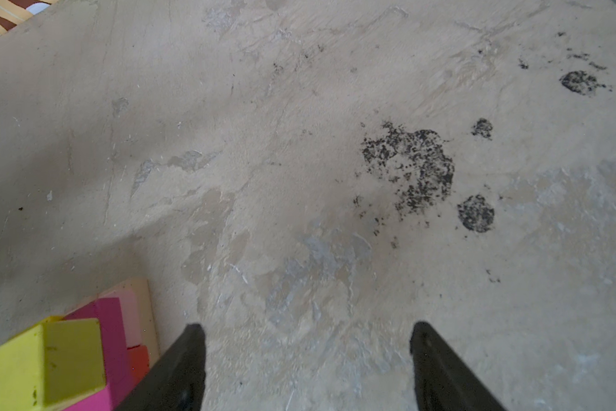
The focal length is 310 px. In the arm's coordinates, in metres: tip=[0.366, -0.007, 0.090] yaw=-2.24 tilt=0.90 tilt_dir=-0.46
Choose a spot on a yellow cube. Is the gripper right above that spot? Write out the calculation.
Yellow cube: at (41, 371)
Where the gripper would land: (340, 327)
Gap right in the picture ≈ -0.106 m
Gap up in the picture ≈ -0.011 m
Picture right, in the arm's axes = (cos(yaw), sin(yaw)) = (cos(-2.24), sin(-2.24)) = (-0.620, -0.784)
Picture up, in the arm's axes = (-sin(yaw), cos(yaw)) = (0.784, -0.620)
Move = gap right * picture right + gap up * picture up = -0.106 * (-0.620, -0.784) + (-0.011) * (0.784, -0.620) = (0.057, 0.090) m
Goal = tip + move = (0.366, -0.007) + (0.057, 0.090) = (0.423, 0.083) m
Length of the move = sqrt(0.057^2 + 0.090^2) = 0.107 m
Lined up (within 0.02 m)? 0.107 >= 0.02, so no
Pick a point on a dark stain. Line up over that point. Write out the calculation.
Dark stain: at (474, 210)
Where the gripper would land: (340, 327)
Gap right in the picture ≈ 0.077 m
Gap up in the picture ≈ 0.054 m
Picture right, in the arm's axes = (cos(yaw), sin(yaw)) = (cos(-2.24), sin(-2.24)) = (-0.620, -0.784)
Picture up, in the arm's axes = (-sin(yaw), cos(yaw)) = (0.784, -0.620)
Move = gap right * picture right + gap up * picture up = 0.077 * (-0.620, -0.784) + 0.054 * (0.784, -0.620) = (-0.005, -0.094) m
Goal = tip + move = (0.366, -0.007) + (-0.005, -0.094) = (0.361, -0.101) m
Length of the move = sqrt((-0.005)^2 + (-0.094)^2) = 0.094 m
Lined up already (within 0.02 m)? 0.094 >= 0.02, so no
